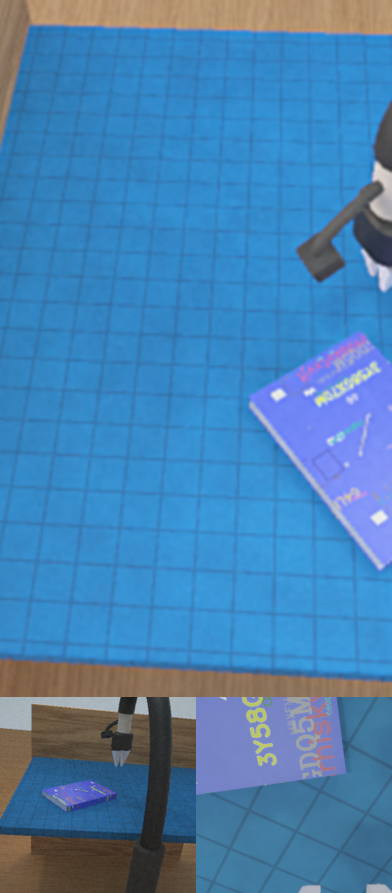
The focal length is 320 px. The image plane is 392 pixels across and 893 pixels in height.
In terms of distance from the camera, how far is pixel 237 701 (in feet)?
0.660

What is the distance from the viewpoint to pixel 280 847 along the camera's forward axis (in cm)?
27.6

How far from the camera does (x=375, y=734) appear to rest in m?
0.226

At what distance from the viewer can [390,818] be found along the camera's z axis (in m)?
0.256

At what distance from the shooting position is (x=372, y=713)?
22.0cm
